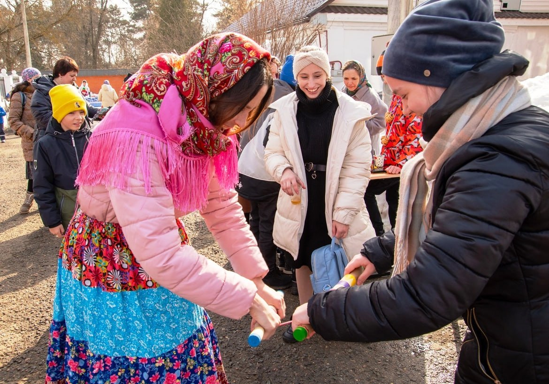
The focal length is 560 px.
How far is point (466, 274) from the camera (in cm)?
115.6
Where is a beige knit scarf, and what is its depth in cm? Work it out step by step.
Location: (440, 154)
Edge pixels: (392, 274), (507, 76)
Apparent size = sqrt((507 - 392)^2 + (274 - 76)^2) = 229 px
Physical size ≈ 54.4 cm
Depth = focal length * physical size / apparent size = 560 * 54.4 / 229 = 133.0 cm
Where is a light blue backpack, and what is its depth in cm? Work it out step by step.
Location: (328, 266)
Edge pixels: (317, 293), (339, 239)
Apparent size = sqrt((339 - 317)^2 + (293 - 239)^2) = 58 px
Physical size ≈ 24.4 cm
Depth = focal length * physical size / apparent size = 560 * 24.4 / 58 = 235.6 cm
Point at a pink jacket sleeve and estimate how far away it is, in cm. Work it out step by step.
Location: (175, 257)
Edge pixels: (116, 189), (244, 313)
Apparent size = sqrt((244 - 116)^2 + (313 - 189)^2) = 178 px
Physical size ≈ 44.3 cm
Depth = focal length * physical size / apparent size = 560 * 44.3 / 178 = 139.4 cm
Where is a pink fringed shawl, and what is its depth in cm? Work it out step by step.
Location: (171, 122)
Edge pixels: (116, 186), (246, 38)
Apparent size = sqrt((246 - 116)^2 + (186 - 38)^2) = 197 px
Physical size ≈ 50.7 cm
Depth = focal length * physical size / apparent size = 560 * 50.7 / 197 = 144.1 cm
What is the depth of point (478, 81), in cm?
123.2
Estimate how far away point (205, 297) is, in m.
1.412
